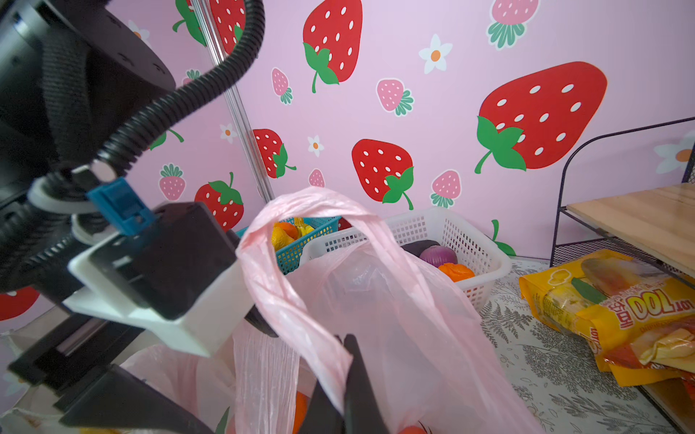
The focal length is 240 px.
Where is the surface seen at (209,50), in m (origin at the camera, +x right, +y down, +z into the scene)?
(-0.425, -0.478, 0.771)

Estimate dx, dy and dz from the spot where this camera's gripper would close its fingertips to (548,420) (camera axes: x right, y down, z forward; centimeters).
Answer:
(24.1, 17.9, 19.0)

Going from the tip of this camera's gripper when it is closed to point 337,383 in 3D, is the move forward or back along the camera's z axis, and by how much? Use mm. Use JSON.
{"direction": "back", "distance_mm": 26}

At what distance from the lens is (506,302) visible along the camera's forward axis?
0.435 metres

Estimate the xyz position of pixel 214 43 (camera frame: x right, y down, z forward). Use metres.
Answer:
(-0.404, -0.495, 0.764)

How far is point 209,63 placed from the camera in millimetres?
775

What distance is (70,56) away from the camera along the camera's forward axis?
9.8 cm

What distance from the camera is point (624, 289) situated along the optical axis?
29.6 centimetres

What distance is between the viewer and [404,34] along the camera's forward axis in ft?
1.664

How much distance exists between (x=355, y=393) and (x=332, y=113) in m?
0.681

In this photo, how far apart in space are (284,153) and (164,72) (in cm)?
71.2

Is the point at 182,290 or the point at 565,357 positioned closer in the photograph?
the point at 182,290

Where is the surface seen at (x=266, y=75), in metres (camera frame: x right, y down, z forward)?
(-0.234, -0.389, 0.742)

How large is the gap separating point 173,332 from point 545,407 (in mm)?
414

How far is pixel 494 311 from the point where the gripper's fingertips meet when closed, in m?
0.437

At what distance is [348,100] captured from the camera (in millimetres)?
634

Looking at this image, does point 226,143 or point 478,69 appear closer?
point 478,69

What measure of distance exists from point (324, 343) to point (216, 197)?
0.840 metres

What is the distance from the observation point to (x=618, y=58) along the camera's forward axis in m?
0.367

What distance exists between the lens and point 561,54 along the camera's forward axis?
1.301 feet

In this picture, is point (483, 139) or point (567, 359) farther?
point (483, 139)

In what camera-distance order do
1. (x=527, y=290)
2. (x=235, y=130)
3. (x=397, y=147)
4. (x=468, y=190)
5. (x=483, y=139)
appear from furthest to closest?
(x=235, y=130)
(x=397, y=147)
(x=468, y=190)
(x=483, y=139)
(x=527, y=290)

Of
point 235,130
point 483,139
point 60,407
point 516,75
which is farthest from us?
point 235,130

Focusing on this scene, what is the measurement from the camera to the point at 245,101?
83.4cm

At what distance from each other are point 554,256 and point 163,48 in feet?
3.334

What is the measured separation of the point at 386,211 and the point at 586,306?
455 millimetres

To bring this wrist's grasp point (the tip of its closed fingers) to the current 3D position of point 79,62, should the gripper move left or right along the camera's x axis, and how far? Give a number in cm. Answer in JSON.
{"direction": "left", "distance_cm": 10.8}
